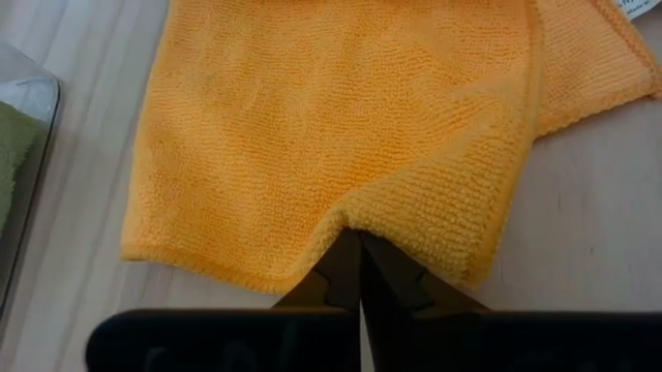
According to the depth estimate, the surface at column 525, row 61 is 0.125 metres from the camera.
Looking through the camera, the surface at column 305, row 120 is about 0.145 metres away.
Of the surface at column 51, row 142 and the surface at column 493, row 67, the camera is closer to the surface at column 493, row 67.
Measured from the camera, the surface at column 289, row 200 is 0.134 metres away.
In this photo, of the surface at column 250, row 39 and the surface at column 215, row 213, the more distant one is the surface at column 250, row 39.
